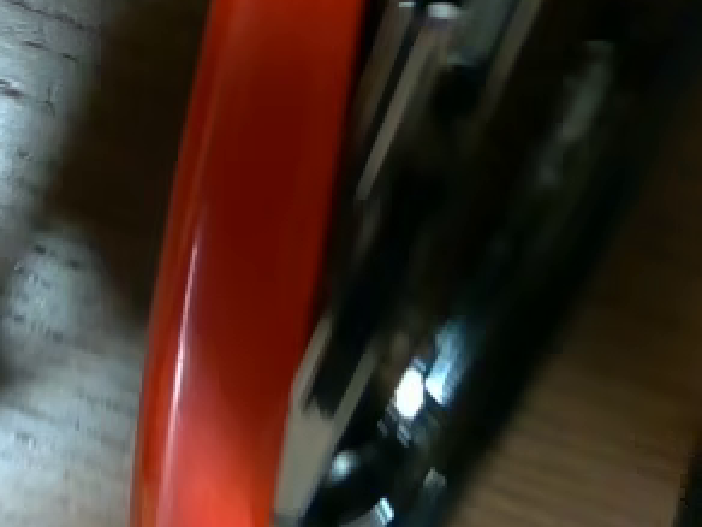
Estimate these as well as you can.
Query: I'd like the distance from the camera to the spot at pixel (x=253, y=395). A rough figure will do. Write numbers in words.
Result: Seventy-two millimetres
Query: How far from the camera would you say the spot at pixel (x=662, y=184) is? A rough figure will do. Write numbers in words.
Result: Eighty-eight millimetres
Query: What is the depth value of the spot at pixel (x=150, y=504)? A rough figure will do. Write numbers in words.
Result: Seventy-eight millimetres
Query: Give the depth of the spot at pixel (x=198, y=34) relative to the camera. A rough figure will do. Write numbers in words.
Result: Eighty-one millimetres
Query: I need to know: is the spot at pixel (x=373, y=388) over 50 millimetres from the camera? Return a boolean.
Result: True
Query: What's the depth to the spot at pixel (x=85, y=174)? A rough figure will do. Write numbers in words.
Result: Eighty-seven millimetres
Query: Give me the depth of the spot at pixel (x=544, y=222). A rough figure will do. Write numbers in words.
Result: Eighty-two millimetres
